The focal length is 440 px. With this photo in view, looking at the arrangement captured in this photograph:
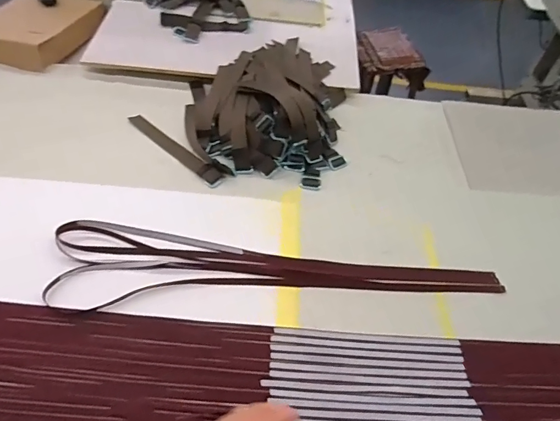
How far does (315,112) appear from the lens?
3.658 feet

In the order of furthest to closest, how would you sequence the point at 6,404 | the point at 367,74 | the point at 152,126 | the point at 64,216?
the point at 367,74, the point at 152,126, the point at 64,216, the point at 6,404

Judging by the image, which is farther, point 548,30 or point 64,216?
point 548,30

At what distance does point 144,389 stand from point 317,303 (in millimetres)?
362

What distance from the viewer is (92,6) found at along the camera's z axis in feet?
4.792

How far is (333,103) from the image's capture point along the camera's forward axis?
1.277 meters

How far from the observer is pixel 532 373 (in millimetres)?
827

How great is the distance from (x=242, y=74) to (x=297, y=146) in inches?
11.98

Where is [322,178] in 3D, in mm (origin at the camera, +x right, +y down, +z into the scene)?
(105, -79, 1100)

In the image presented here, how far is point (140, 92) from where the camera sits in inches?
48.39

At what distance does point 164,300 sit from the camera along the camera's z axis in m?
0.868

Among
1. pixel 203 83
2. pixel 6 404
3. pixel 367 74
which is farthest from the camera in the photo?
pixel 367 74

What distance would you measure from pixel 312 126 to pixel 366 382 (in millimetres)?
607

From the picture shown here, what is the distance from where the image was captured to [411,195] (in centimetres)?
124.1

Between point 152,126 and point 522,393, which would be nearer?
point 522,393

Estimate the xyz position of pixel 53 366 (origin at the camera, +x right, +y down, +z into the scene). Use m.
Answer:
(-0.400, 0.275, 0.773)

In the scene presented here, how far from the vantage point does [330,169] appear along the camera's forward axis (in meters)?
1.130

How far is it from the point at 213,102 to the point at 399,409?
2.804 feet

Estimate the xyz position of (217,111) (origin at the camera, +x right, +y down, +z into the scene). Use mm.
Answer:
(-163, -259, 1143)

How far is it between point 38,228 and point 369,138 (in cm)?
84.4

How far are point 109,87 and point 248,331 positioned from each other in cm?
81.3

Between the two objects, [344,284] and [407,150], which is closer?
[344,284]

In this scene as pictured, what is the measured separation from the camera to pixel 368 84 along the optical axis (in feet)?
6.309
